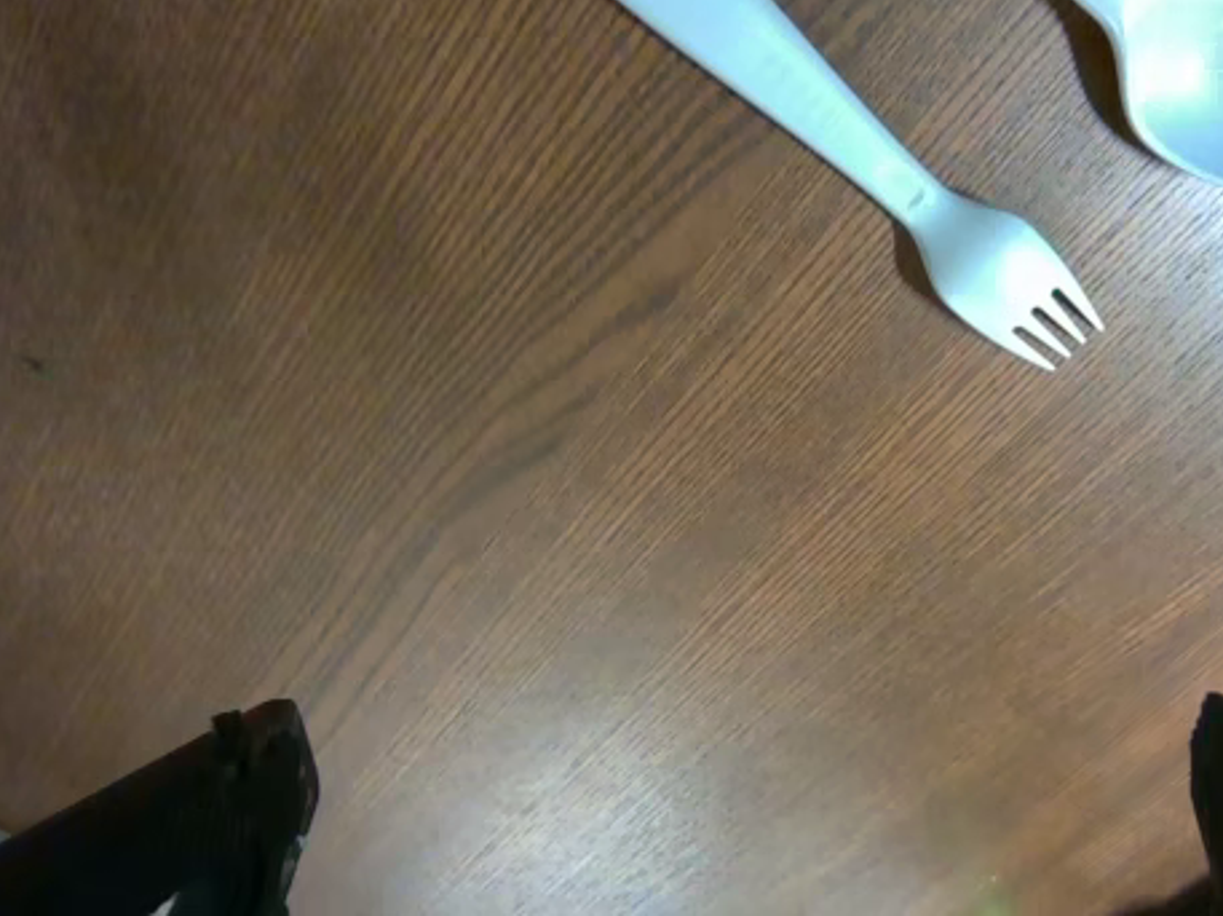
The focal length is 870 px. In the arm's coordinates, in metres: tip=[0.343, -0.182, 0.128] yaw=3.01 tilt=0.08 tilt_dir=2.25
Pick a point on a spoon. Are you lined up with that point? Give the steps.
Spoon: pixel (1216, 84)
Going straight down, the gripper lands at: (702, 316)
Gap right in the picture ≈ 0.111 m
Gap up in the picture ≈ 0.055 m
Picture right, in the arm's axes = (cos(yaw), sin(yaw)) = (cos(3.01), sin(3.01)) = (-0.991, 0.131)
Picture up, in the arm's axes = (-sin(yaw), cos(yaw)) = (-0.131, -0.991)
Move = gap right · picture right + gap up · picture up = 0.111 · (-0.991, 0.131) + 0.055 · (-0.131, -0.991) = (-0.117, -0.040) m
New position = tip + move = (0.343, -0.182) + (-0.117, -0.040) = (0.226, -0.222) m
Length of the move = √((-0.117)² + (-0.040)²) = 0.124 m
Lined up (within 0.02 m)? 0.124 ≥ 0.02, so no
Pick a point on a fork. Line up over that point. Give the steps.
Fork: pixel (1002, 282)
Going straight down, the gripper lands at: (702, 316)
Gap right in the picture ≈ 0.069 m
Gap up in the picture ≈ 0.011 m
Picture right, in the arm's axes = (cos(yaw), sin(yaw)) = (cos(3.01), sin(3.01)) = (-0.991, 0.131)
Picture up, in the arm's axes = (-sin(yaw), cos(yaw)) = (-0.131, -0.991)
Move = gap right · picture right + gap up · picture up = 0.069 · (-0.991, 0.131) + 0.011 · (-0.131, -0.991) = (-0.070, -0.002) m
New position = tip + move = (0.343, -0.182) + (-0.070, -0.002) = (0.273, -0.184) m
Length of the move = √((-0.070)² + (-0.002)²) = 0.070 m
Already lined up (within 0.02 m)? 0.070 ≥ 0.02, so no
